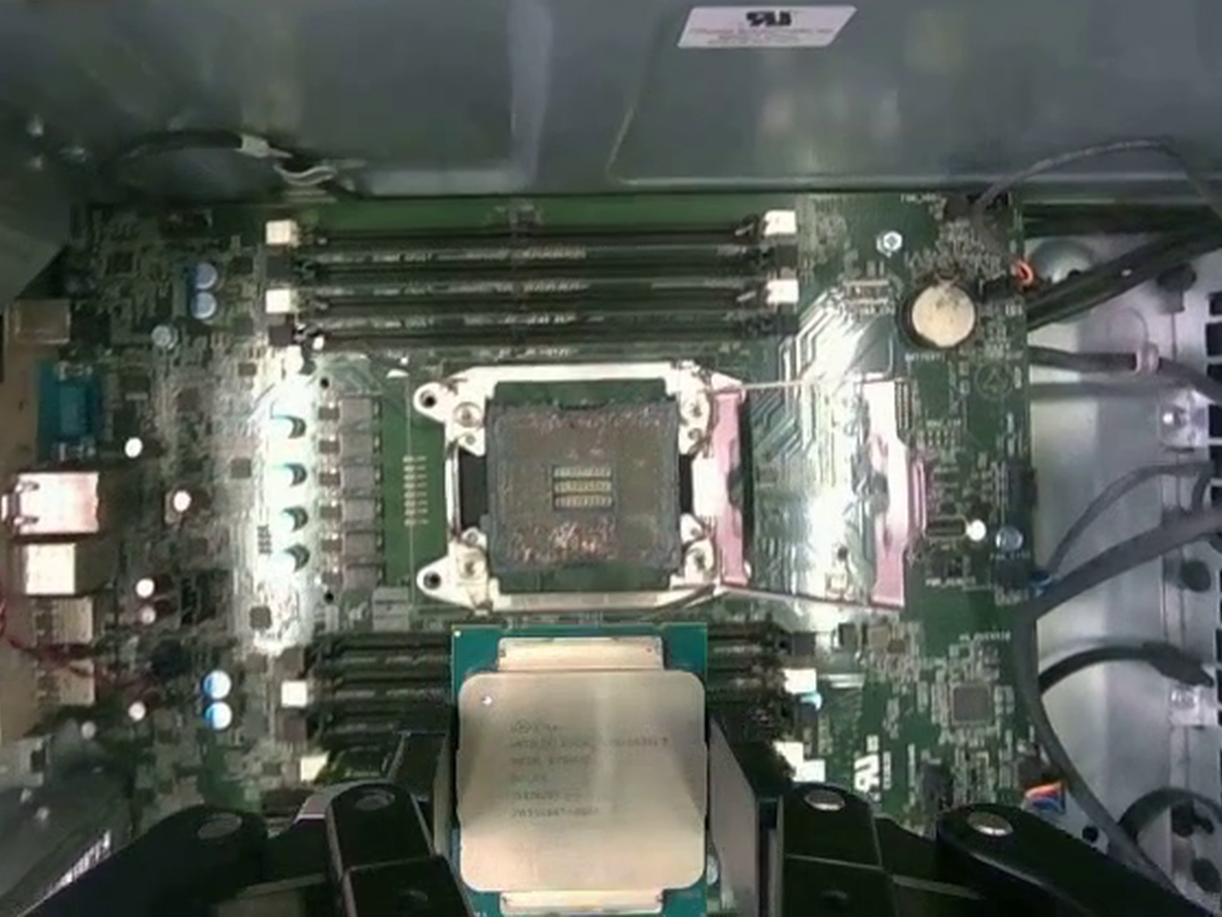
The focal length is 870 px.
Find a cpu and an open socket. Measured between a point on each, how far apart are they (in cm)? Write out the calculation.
Cpu: pixel (581, 760), depth ≈ 14.4 cm
Open socket: pixel (585, 494), depth ≈ 26.8 cm
Offset across the image ≈ 3.3 cm
Depth offset = 26.8 - 14.4 = 12.4 cm
Distance = √(offset across the image² + depth offset²) = √(3.3² + 12.4²) = 12.8 cm
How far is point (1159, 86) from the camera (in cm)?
19.2
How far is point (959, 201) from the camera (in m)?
0.28
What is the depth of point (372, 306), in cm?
27.0
